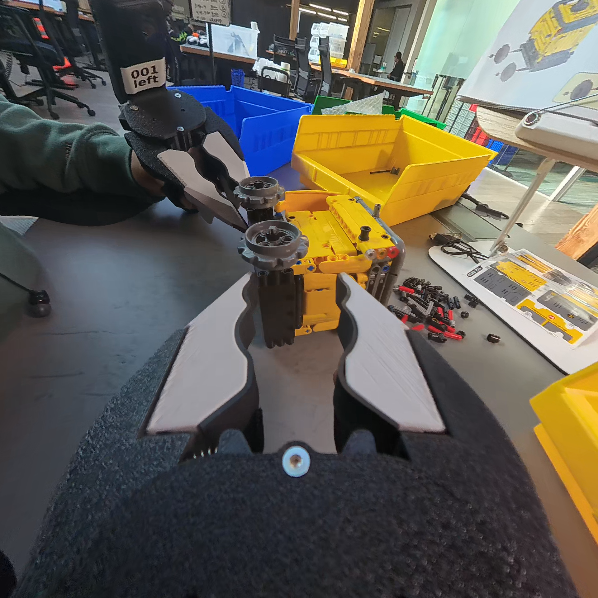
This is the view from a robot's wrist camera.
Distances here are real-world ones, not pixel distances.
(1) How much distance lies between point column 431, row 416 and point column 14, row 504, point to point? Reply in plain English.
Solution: I get 8 inches.
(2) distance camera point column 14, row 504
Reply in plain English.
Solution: 5 inches, roughly.
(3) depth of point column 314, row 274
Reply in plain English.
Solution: It's roughly 7 inches from the lens.
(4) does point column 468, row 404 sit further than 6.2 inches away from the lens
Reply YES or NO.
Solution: NO.
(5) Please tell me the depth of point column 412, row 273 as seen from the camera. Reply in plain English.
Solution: That's 13 inches.
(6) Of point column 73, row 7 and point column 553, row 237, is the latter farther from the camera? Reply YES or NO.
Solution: NO.
